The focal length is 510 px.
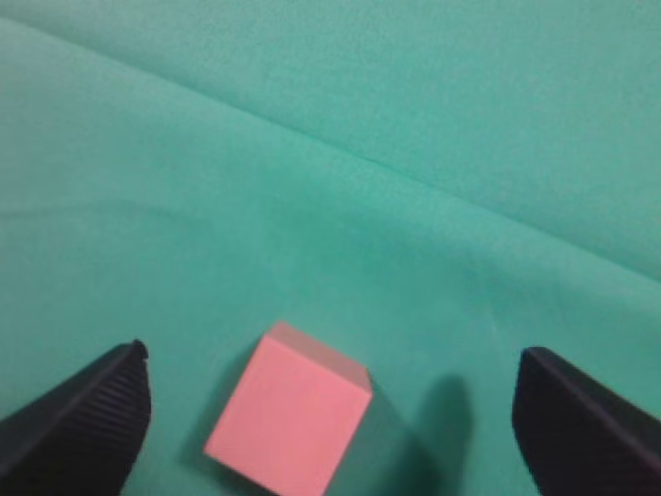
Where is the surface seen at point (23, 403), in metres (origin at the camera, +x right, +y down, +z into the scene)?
(-0.098, 0.055, 0.161)

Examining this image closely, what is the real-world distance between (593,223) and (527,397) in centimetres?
7.4

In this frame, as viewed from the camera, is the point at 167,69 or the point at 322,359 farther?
the point at 167,69

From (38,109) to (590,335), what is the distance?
0.190 m

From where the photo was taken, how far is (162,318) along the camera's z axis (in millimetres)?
162

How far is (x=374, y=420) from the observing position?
0.517ft

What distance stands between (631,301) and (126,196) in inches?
6.40

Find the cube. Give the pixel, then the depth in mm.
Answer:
(288, 410), 130 mm

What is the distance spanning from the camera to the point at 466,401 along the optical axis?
0.157 m

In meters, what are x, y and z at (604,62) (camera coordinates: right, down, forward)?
(0.087, -0.054, 0.164)

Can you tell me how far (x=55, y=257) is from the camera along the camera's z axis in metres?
0.164

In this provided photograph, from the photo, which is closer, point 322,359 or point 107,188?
point 322,359

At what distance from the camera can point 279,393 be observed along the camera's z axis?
131 millimetres

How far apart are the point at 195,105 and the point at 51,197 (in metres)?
0.055

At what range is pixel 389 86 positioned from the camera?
0.166 metres

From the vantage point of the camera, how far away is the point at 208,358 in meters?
0.160

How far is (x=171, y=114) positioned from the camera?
16.7 cm
